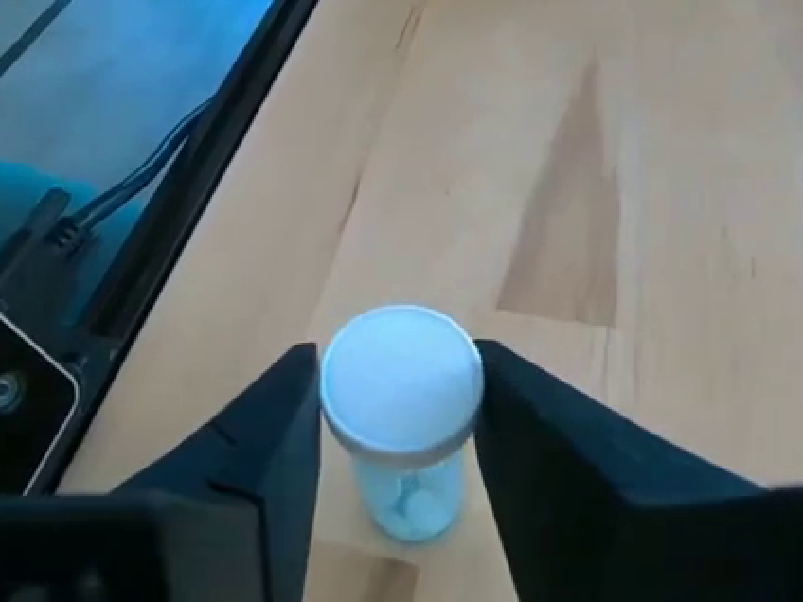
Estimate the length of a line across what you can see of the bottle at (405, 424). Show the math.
Physical span ≈ 2.1 cm
Opposite edges: (328, 424), (472, 424)
Span in pixels = 472 - 328 = 144 px
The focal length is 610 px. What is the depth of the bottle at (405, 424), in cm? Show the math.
Depth = focal length × physical span / span in pixels = 610 × 2.1 / 144 = 8.9 cm
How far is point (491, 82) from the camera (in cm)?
23.0
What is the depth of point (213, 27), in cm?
162.7
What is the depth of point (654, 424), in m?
0.144
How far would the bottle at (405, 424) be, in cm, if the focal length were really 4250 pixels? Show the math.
Depth = focal length × physical span / span in pixels = 4250 × 2.1 / 144 = 62.0 cm
